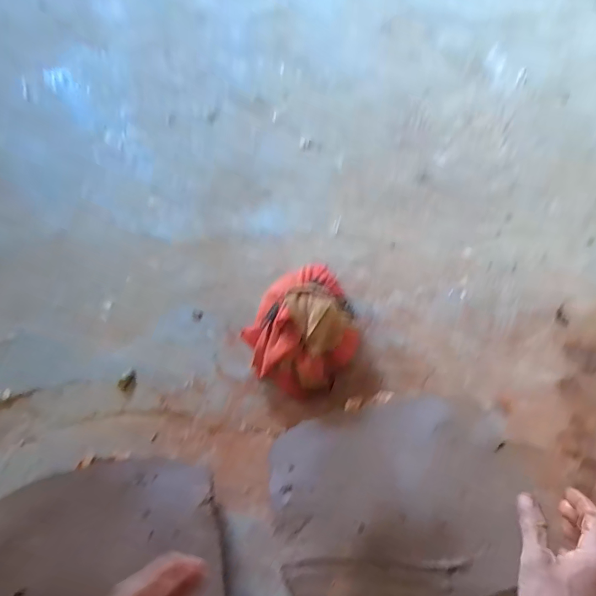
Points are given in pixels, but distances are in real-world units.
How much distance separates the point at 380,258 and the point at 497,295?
217mm

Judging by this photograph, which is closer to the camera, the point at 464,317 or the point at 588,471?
the point at 588,471

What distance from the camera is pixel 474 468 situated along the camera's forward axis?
0.482 metres

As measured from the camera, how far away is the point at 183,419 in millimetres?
662

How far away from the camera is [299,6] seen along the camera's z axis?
1.347 metres

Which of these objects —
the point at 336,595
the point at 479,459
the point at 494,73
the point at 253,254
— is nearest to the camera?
the point at 336,595

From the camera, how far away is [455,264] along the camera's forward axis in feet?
2.525

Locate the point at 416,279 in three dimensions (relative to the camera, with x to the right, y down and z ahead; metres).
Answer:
(0.212, -0.027, 0.765)

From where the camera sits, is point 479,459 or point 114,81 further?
point 114,81

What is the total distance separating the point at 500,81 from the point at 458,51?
0.150 m

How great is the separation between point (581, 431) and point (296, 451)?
16.23 inches

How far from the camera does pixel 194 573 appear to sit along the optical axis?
381mm

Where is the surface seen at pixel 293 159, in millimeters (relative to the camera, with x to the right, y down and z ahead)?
(0, -273, 973)

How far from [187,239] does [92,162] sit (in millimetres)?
276

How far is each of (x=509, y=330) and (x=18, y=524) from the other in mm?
723

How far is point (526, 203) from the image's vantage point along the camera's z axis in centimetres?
83.5

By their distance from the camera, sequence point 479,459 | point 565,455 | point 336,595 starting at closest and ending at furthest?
point 336,595, point 479,459, point 565,455

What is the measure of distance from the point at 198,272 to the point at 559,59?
40.70 inches

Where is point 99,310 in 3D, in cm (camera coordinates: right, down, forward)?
(-32.7, 3.3, 80.7)

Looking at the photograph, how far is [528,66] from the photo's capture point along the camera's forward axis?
1.108m

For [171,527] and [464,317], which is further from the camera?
[464,317]

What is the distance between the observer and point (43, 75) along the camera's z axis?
1213mm

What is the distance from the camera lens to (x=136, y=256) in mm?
838
